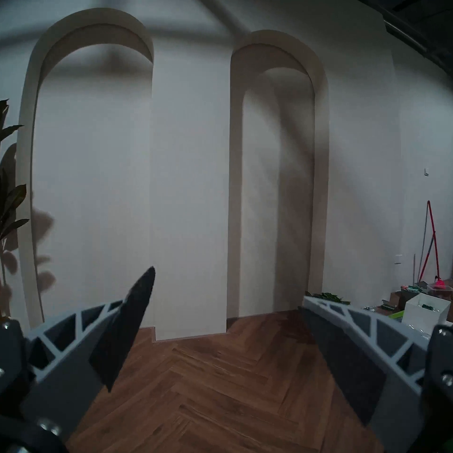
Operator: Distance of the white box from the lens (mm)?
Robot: 1152 mm
